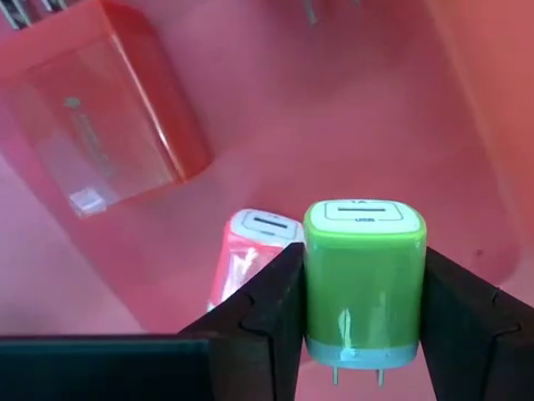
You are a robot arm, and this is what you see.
Input: As a diptych made by cutting this image in two, which panel shows the red charger near [102, 106], left or right?
Output: Left
Input: If this photo were flipped upside down, would the red charger near [102, 106] appear above the green charger near [363, 280]?
Output: No
Input: If something were placed exactly halfway between the green charger near [363, 280] and the red charger near [102, 106], would it appear to the right of the green charger near [363, 280]?
Output: No
Input: If the photo were flipped horizontally, which side would the green charger near [363, 280] be on, right or left?
Output: Left
